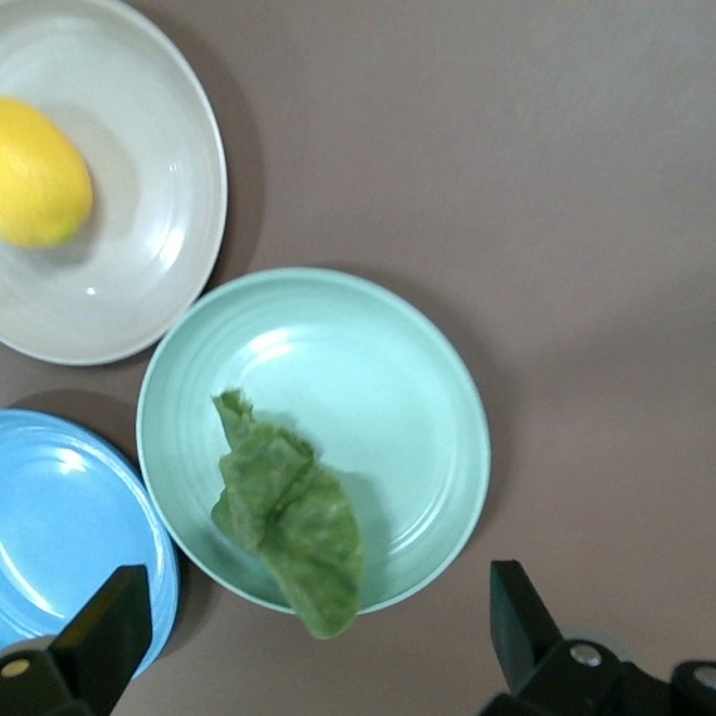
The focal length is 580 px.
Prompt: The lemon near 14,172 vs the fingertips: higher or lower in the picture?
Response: higher

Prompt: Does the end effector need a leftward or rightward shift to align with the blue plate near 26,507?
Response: left

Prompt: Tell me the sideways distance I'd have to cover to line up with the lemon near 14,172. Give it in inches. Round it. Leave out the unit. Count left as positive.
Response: +6

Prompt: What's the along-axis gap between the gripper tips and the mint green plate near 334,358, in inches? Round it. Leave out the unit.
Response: 6

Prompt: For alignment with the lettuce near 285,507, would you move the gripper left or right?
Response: left

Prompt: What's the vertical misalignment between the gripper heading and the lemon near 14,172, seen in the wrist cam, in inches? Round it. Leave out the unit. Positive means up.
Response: +5

